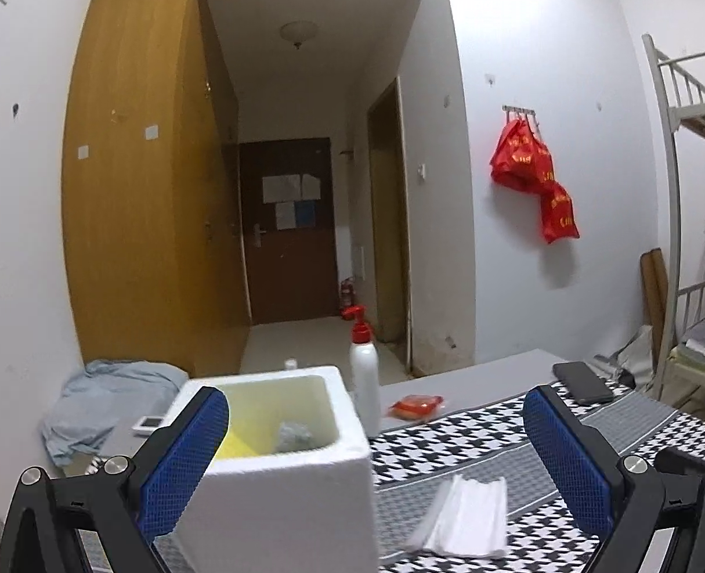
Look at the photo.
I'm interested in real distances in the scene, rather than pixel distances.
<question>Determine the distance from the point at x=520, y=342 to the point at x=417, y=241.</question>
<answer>0.87 m</answer>
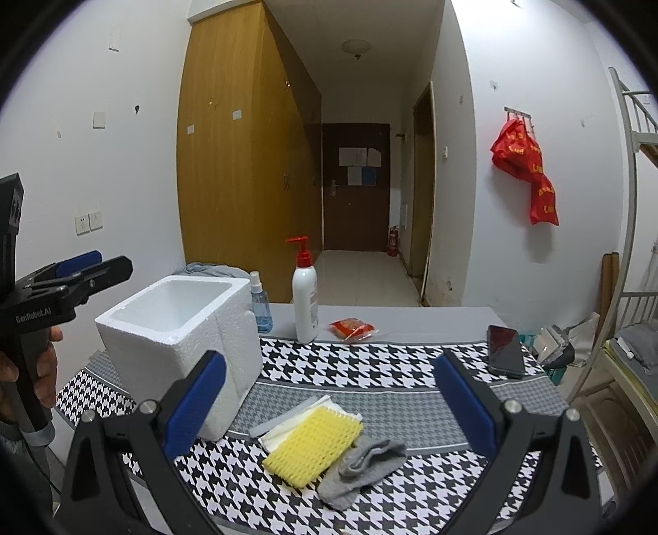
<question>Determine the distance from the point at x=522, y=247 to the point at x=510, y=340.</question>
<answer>1.12 m</answer>
